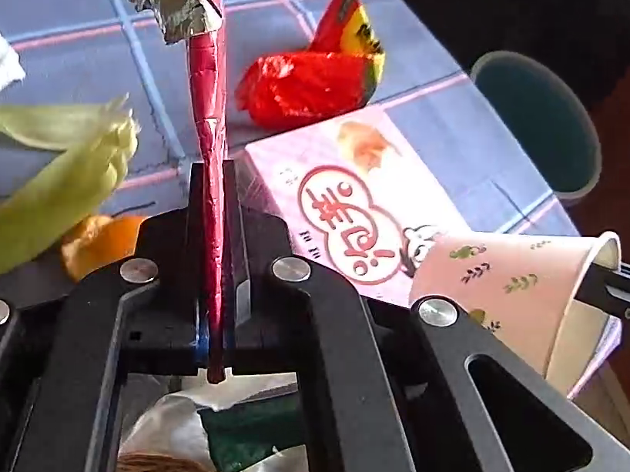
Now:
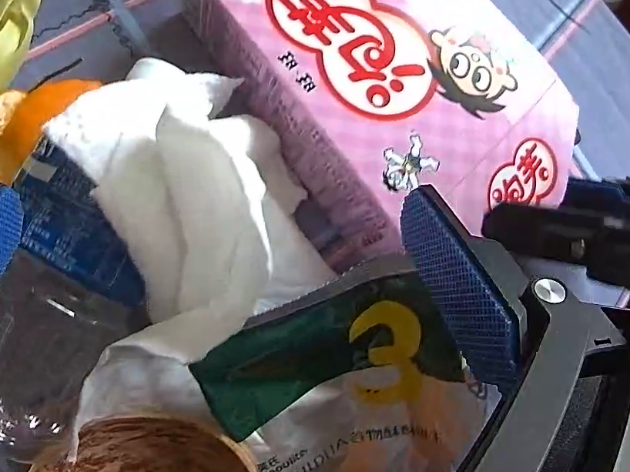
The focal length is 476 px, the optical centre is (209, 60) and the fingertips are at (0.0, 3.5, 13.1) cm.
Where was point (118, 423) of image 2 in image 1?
[136, 458]
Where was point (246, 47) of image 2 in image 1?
[279, 222]
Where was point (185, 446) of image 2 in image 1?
out of view
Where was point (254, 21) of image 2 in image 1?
[288, 207]
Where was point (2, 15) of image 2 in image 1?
[103, 157]
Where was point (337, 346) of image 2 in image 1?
[300, 422]
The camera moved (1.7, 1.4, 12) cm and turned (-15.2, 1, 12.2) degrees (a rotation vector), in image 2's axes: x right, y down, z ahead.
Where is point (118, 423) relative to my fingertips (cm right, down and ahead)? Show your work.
Same point in image 1: (136, 458)
Lens distortion: too large to triangulate
Depth ≈ 14.0 cm
Right of the camera ≈ -3.5 cm
Down from the camera ≈ 13.9 cm
Offset = (right, down, depth) - fingertips = (-3.5, 13.9, 14.0) - (0.0, 3.5, 13.1) = (-3.5, 10.4, 0.9) cm
Between the fingers? no
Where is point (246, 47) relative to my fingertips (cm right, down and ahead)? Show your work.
Same point in image 1: (279, 222)
Lens distortion: too large to triangulate
Depth ≈ 19.5 cm
Right of the camera = (x - centre x) * depth / focal length = (246 - 209) * 19.5 / 476 = 1.5 cm
Down from the camera = (y - centre y) * depth / focal length = (47 - 60) * 19.5 / 476 = -0.5 cm
Offset = (right, down, depth) - fingertips = (1.5, -0.5, 19.5) - (0.0, 3.5, 13.1) = (1.5, -4.0, 6.4) cm
Between the fingers? no
